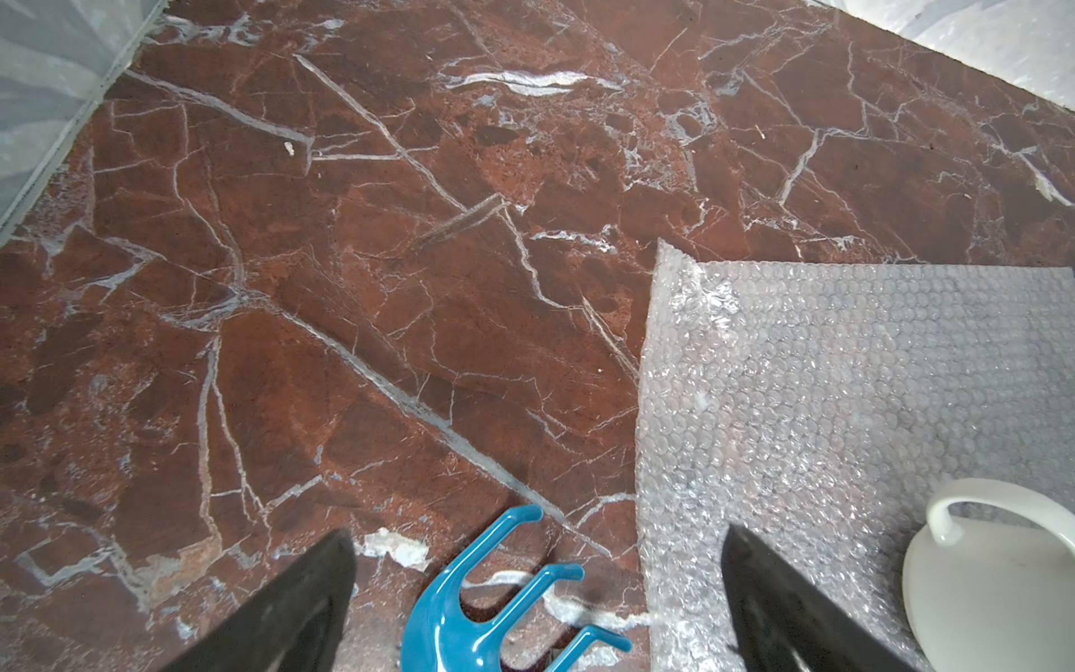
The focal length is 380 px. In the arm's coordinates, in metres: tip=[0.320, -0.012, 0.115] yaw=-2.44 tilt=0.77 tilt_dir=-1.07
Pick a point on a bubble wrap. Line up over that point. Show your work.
Bubble wrap: pixel (837, 388)
Going straight down, the gripper lands at: (496, 499)
Offset right in the image ≈ 0.221 m
Offset up in the image ≈ 0.058 m
Image right, in the arm's axes = (cos(yaw), sin(yaw)) = (cos(-2.44), sin(-2.44)) = (-0.764, -0.645)
Image up, in the arm's axes = (-sin(yaw), cos(yaw)) = (0.645, -0.764)
Move = offset right · image right + offset up · image up = 0.221 · (-0.764, -0.645) + 0.058 · (0.645, -0.764) = (-0.131, -0.187) m
Goal = tip + move = (0.320, -0.012) + (-0.131, -0.187) = (0.189, -0.199) m
Distance to move = √((-0.131)² + (-0.187)²) = 0.228 m
Lined up to begin with (within 0.02 m)? 0.228 ≥ 0.02, so no
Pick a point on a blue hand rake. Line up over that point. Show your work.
Blue hand rake: pixel (449, 642)
Going straight down, the gripper lands at: (496, 499)
Offset right in the image ≈ -0.020 m
Offset up in the image ≈ -0.055 m
Image right, in the arm's axes = (cos(yaw), sin(yaw)) = (cos(-2.44), sin(-2.44)) = (-0.764, -0.645)
Image up, in the arm's axes = (-sin(yaw), cos(yaw)) = (0.645, -0.764)
Move = offset right · image right + offset up · image up = -0.020 · (-0.764, -0.645) + (-0.055) · (0.645, -0.764) = (-0.020, 0.055) m
Goal = tip + move = (0.320, -0.012) + (-0.020, 0.055) = (0.300, 0.043) m
Distance to move = √((-0.020)² + 0.055²) = 0.059 m
Lined up to begin with (within 0.02 m)? 0.059 ≥ 0.02, so no
